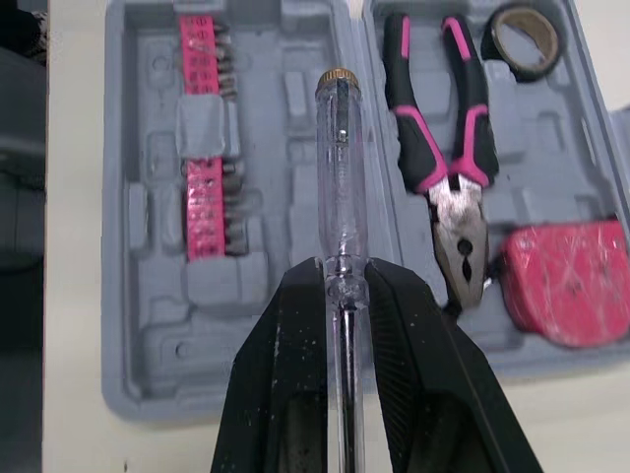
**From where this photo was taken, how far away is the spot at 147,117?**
Around 0.187 meters

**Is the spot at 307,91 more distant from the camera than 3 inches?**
Yes

